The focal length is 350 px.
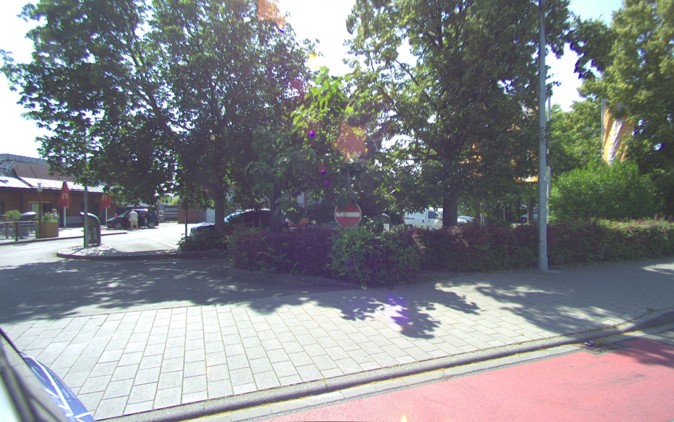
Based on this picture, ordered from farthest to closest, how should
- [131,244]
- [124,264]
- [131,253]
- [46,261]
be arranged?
1. [131,244]
2. [131,253]
3. [46,261]
4. [124,264]

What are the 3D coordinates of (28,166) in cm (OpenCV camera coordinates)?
(-2557, -350, 2950)

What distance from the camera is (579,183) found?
1268cm

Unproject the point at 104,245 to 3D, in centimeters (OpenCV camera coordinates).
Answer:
(-1015, 156, 1563)

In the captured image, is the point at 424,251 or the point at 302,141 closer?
the point at 424,251

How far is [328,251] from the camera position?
6742mm

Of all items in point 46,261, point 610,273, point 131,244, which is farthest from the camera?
point 131,244

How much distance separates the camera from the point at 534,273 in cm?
739

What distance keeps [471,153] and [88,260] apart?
1267cm

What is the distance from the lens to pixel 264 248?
7637mm

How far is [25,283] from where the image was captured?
7579 millimetres

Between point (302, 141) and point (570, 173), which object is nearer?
point (302, 141)

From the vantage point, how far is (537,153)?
8.56m

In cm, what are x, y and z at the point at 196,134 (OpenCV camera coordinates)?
(-478, -256, 1234)

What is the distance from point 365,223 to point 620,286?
4.84 meters

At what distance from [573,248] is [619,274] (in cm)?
109

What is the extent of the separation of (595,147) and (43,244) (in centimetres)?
2628

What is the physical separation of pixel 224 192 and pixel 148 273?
615cm

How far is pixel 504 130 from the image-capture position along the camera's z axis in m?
8.49

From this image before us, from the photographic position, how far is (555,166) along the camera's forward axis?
885cm

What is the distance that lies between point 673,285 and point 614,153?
10368mm

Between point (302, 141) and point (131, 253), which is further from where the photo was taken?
point (131, 253)

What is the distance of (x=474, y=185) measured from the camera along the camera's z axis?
29.5 feet
